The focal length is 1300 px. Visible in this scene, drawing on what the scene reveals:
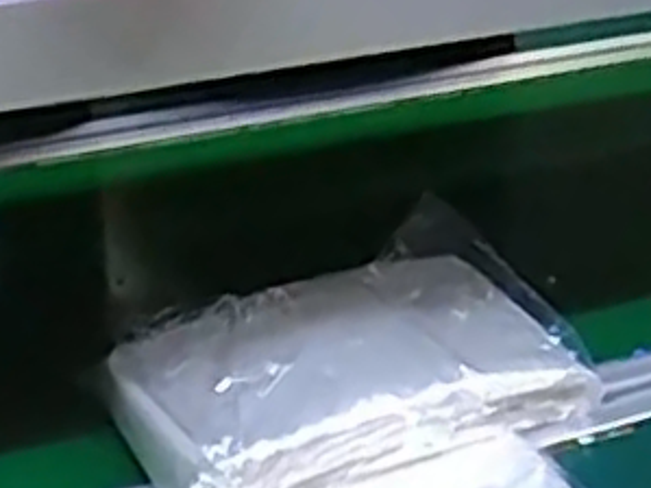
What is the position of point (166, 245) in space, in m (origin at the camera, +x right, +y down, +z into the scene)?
(-0.090, 0.000, 0.750)

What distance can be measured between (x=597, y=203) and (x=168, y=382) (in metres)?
0.386

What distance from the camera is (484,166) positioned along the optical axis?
809 millimetres

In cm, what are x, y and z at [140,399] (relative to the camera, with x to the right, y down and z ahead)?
(-7.6, 6.4, 54.5)

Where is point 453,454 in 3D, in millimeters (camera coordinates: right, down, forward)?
(53, 87, 535)

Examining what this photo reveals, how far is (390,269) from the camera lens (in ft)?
2.022

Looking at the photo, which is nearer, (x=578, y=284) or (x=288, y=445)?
(x=288, y=445)

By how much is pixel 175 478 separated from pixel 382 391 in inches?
3.48

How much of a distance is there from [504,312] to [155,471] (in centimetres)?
17.5

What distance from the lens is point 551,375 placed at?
55.4 centimetres

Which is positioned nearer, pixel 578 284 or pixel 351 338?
pixel 351 338

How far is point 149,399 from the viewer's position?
539mm

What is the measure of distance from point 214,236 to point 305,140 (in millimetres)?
94

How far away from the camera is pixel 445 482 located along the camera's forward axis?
1.717ft

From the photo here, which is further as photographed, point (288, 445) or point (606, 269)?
point (606, 269)

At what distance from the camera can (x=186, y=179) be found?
29.28 inches

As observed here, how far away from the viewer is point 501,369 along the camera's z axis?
21.54 inches

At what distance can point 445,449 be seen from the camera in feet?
1.763

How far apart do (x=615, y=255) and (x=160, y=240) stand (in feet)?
0.995

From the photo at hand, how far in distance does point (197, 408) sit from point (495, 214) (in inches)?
14.31

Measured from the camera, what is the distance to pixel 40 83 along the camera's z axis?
443 millimetres
